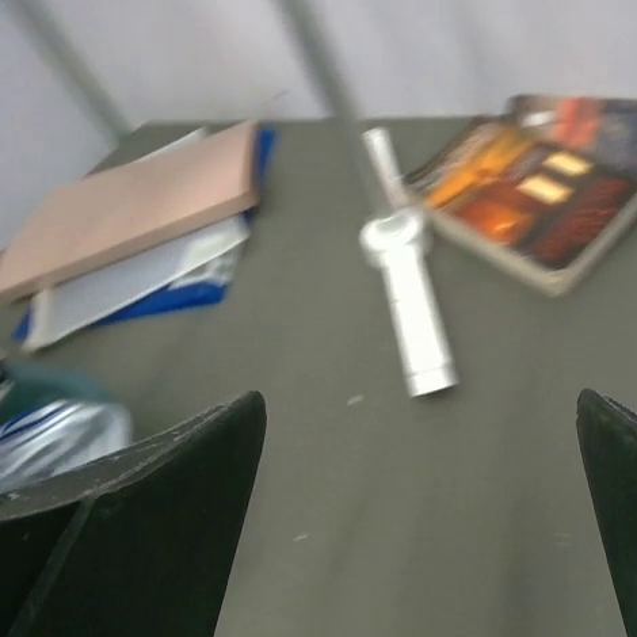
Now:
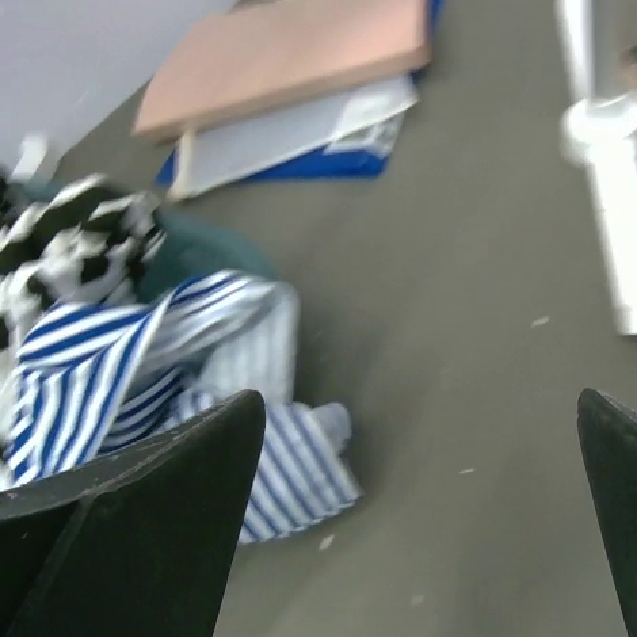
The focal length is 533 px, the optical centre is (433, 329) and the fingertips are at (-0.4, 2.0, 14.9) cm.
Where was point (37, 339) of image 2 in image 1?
out of view
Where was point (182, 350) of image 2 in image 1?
[16, 475]
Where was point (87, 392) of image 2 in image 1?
out of view
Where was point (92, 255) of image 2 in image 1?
out of view
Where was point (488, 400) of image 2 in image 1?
[314, 473]
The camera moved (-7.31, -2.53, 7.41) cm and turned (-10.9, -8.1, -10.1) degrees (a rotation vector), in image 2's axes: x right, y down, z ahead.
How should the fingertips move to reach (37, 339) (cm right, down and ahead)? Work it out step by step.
In image 1: out of view, so can't triangulate
Depth by eye ≈ 23.1 cm
Right of the camera ≈ -17.4 cm
Down from the camera ≈ 0.4 cm
Offset = (right, down, depth) - fingertips = (-17.4, 0.4, 23.1) - (-0.4, 2.0, 14.9) = (-17.0, -1.6, 8.2) cm
If I closed now, would that point be between the fingertips? no
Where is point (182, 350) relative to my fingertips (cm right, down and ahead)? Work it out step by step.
In image 1: (16, 475)
Lens distortion: too large to triangulate
Depth by eye ≈ 25.0 cm
Right of the camera = (x - centre x) * depth / focal length = (182 - 433) * 25.0 / 533 = -11.8 cm
Down from the camera = (y - centre y) * depth / focal length = (350 - 329) * 25.0 / 533 = 1.0 cm
Offset = (right, down, depth) - fingertips = (-11.8, 1.0, 25.0) - (-0.4, 2.0, 14.9) = (-11.4, -1.0, 10.1) cm
If I closed now, would that point be between the fingertips? no
